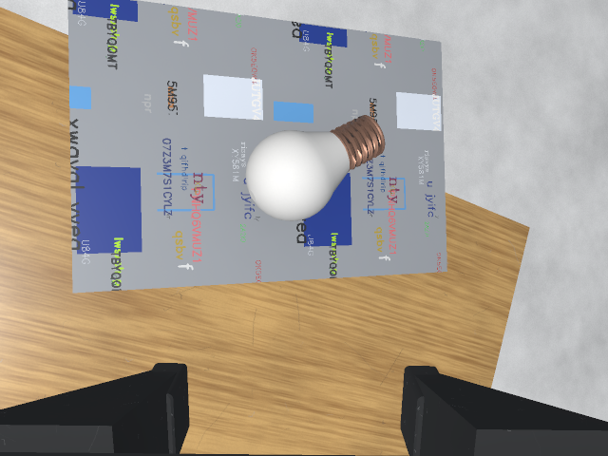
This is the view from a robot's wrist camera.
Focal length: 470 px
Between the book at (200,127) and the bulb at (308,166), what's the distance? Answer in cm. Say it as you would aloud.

Seven centimetres.

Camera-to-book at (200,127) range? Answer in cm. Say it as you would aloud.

Twenty-seven centimetres.

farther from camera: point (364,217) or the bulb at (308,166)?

Point (364,217).

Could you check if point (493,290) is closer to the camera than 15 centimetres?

No.

